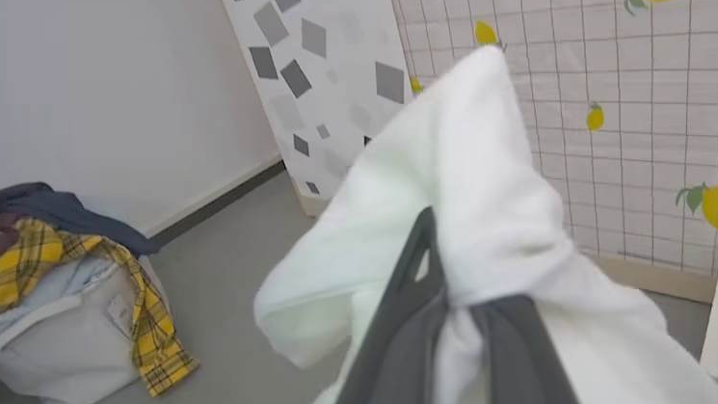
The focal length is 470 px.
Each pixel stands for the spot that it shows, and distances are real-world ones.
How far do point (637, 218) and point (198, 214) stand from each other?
135.8 centimetres

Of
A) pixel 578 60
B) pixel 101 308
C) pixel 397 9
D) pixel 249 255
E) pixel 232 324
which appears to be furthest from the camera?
pixel 249 255

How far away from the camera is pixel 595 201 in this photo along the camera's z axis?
79.2 cm

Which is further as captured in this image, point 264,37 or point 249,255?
point 249,255

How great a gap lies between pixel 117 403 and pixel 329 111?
75.5 centimetres

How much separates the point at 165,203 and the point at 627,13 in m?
1.433

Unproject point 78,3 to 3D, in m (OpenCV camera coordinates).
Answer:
(-0.732, -0.525, 1.341)

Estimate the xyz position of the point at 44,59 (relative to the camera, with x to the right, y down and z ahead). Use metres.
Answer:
(-0.799, -0.368, 1.322)

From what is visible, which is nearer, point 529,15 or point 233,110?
point 529,15

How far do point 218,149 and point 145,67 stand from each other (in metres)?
0.341

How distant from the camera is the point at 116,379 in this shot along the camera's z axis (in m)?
1.066

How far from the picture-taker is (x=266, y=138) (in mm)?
1813

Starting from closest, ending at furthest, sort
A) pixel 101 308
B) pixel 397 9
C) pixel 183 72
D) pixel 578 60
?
pixel 578 60 < pixel 397 9 < pixel 101 308 < pixel 183 72

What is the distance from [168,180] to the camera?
160.3 cm

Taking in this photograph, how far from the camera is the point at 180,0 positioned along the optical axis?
4.944ft

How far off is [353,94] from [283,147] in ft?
1.142

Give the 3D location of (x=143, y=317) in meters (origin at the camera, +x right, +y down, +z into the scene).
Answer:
(-0.441, 0.238, 1.064)

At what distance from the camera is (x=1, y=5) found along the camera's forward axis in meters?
1.237

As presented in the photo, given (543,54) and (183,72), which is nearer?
(543,54)

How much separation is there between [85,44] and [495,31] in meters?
1.146

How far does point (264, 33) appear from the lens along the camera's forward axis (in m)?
1.128

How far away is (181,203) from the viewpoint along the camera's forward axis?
1.650 meters

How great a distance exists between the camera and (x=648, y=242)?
763 millimetres
